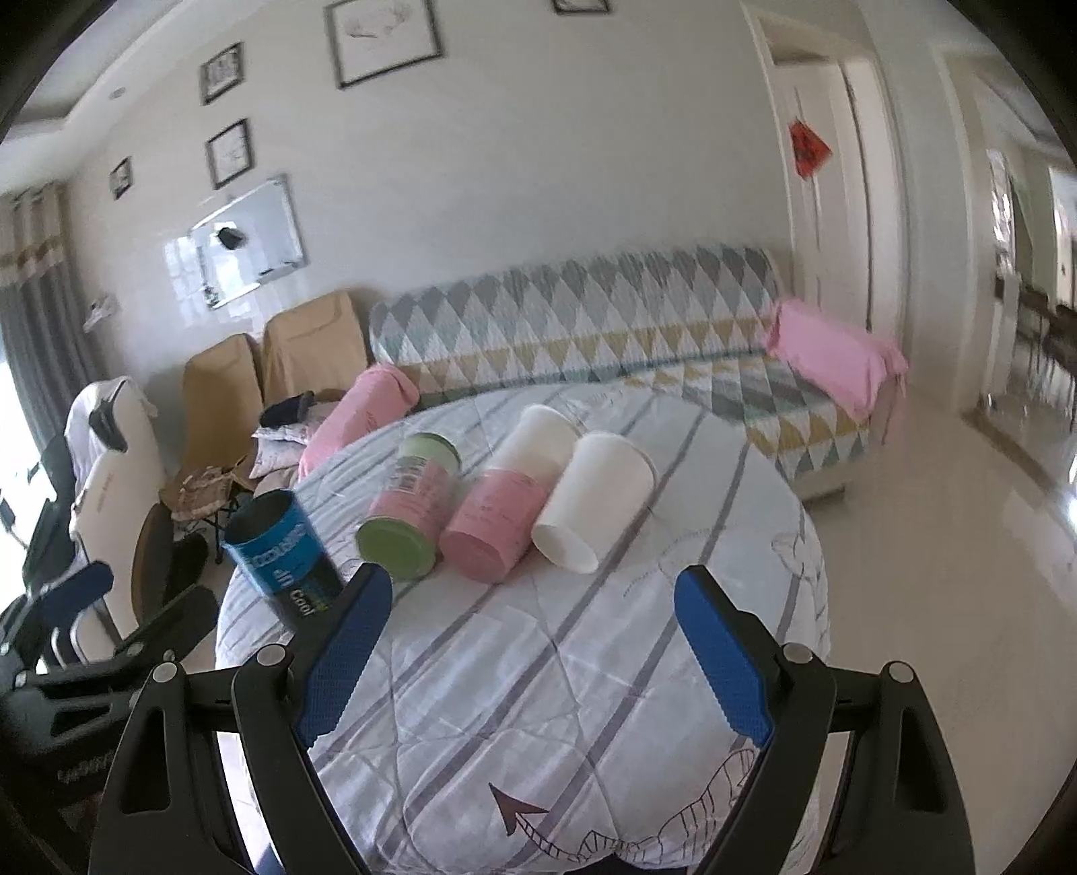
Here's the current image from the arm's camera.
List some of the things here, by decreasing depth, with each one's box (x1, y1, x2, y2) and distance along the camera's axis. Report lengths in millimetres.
brown chair: [161, 335, 263, 512]; 1512 mm
brown chair: [262, 291, 369, 407]; 1454 mm
patterned sofa: [370, 245, 893, 499]; 1368 mm
pink bolster pillow: [298, 364, 419, 479]; 1235 mm
white paper cup: [486, 405, 579, 489]; 347 mm
white paper cup: [532, 432, 655, 573]; 282 mm
pink cylindrical container: [439, 405, 579, 584]; 275 mm
blue and black can: [223, 489, 343, 630]; 216 mm

